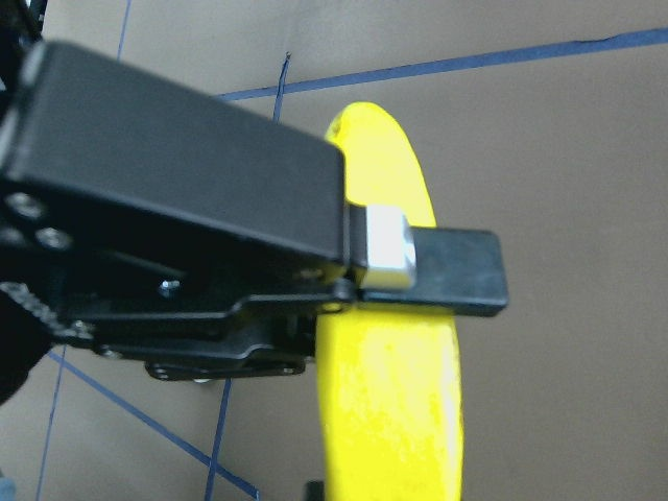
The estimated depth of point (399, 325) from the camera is 10.8 cm.
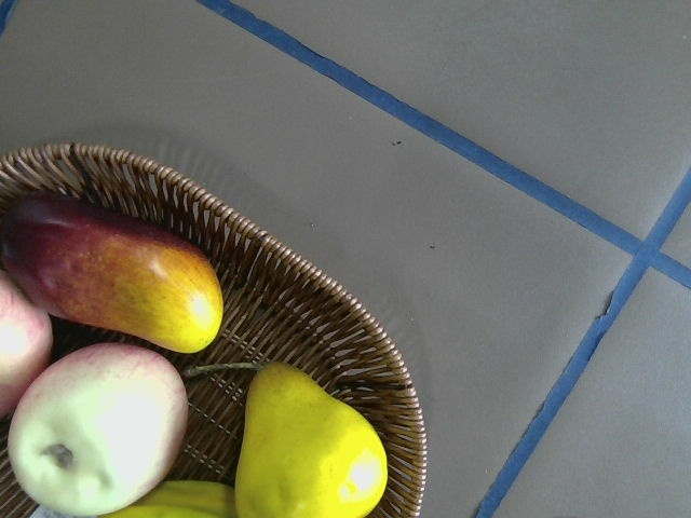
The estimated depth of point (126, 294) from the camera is 24.1 cm.
